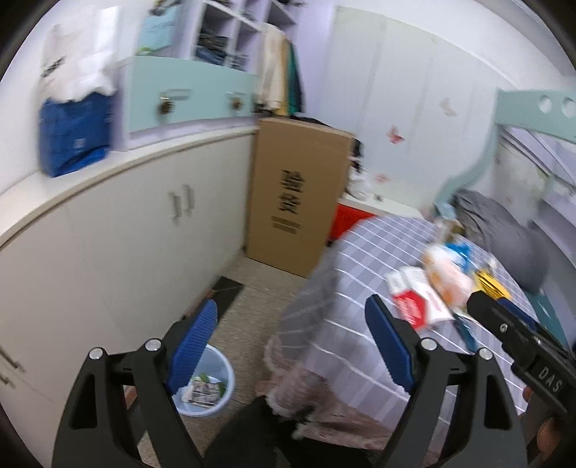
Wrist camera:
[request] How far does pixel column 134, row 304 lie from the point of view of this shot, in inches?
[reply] 21.9 in.
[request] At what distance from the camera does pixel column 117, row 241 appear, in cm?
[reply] 44.9 cm.
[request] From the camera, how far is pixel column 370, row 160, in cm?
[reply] 151.6 cm.
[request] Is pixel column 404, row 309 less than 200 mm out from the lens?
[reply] No.
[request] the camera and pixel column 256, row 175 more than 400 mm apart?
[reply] Yes.
